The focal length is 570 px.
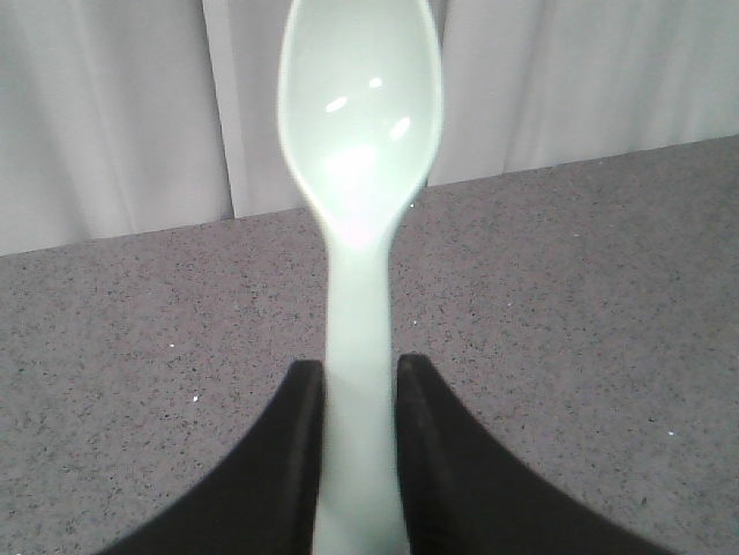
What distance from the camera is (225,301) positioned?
537 millimetres

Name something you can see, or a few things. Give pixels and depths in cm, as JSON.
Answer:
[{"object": "spoon", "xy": [360, 152], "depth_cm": 13.6}]

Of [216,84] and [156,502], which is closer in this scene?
[156,502]

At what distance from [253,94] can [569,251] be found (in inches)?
13.82

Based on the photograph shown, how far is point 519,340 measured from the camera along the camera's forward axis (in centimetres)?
50.1

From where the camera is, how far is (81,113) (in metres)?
0.524

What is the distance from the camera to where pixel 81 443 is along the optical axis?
42.9cm

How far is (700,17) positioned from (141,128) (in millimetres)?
612

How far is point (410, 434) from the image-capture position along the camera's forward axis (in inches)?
3.55

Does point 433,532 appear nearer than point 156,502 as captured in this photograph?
Yes

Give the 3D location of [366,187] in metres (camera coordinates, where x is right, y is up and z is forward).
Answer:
(0.002, 0.016, 0.130)

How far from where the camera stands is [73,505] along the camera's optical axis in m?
0.395

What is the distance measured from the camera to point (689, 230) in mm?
613

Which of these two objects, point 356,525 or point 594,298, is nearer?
point 356,525

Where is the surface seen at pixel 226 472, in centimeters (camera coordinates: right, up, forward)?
(-1.7, -2.8, 7.5)

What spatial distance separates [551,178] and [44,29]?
0.539 m

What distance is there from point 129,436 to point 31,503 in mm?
73

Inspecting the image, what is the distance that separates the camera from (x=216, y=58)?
51.1 centimetres
